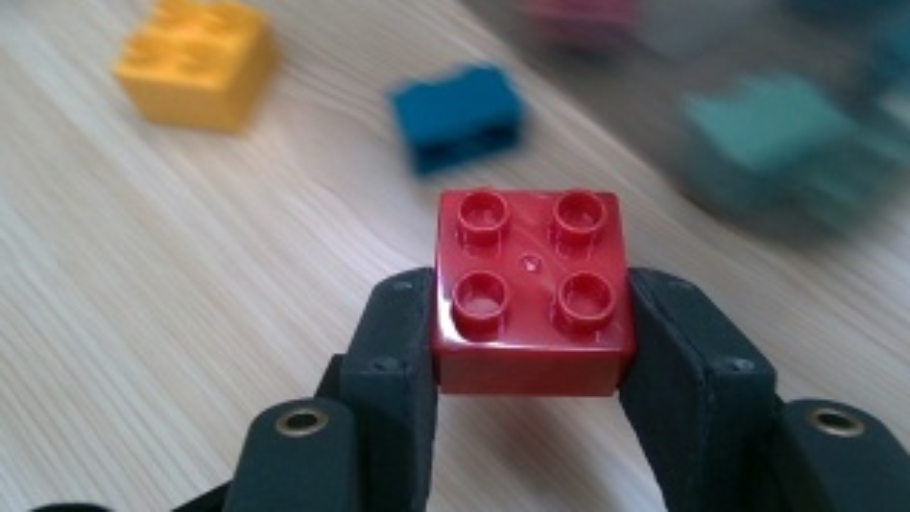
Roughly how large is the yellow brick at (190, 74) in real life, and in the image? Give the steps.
Physical size ≈ 3.7 cm
Opposite edges: (167, 122), (228, 1)
Size in the image = sqrt((228 - 167)^2 + (122 - 1)^2) = 136 px
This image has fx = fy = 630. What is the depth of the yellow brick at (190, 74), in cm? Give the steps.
Depth = focal length * physical size / size in the image = 630 * 3.7 / 136 = 17.1 cm
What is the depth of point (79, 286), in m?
0.15
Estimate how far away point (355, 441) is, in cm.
6.6
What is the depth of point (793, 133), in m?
0.14
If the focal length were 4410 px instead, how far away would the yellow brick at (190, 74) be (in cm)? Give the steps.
Depth = focal length * physical size / size in the image = 4410 * 3.7 / 136 = 120.0 cm
